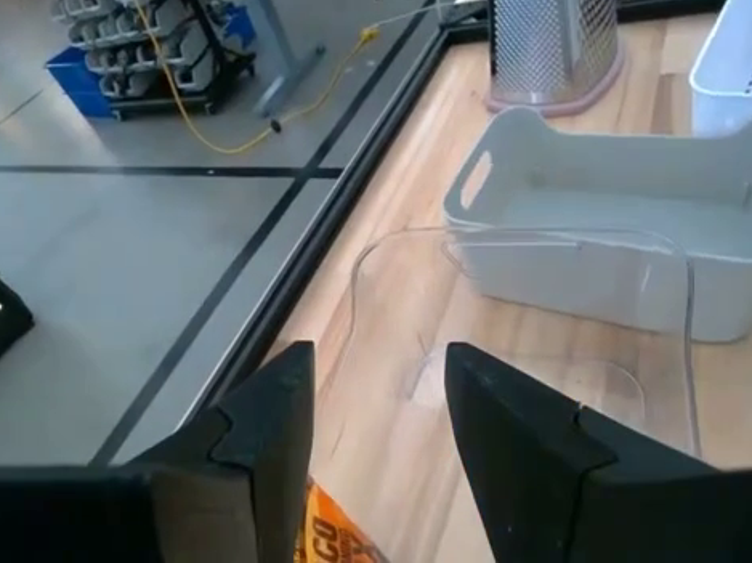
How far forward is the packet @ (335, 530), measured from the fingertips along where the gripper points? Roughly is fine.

3 inches

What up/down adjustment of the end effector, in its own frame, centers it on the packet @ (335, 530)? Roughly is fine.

5 inches down

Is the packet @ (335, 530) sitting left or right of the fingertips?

Left

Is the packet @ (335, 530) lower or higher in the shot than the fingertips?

Lower

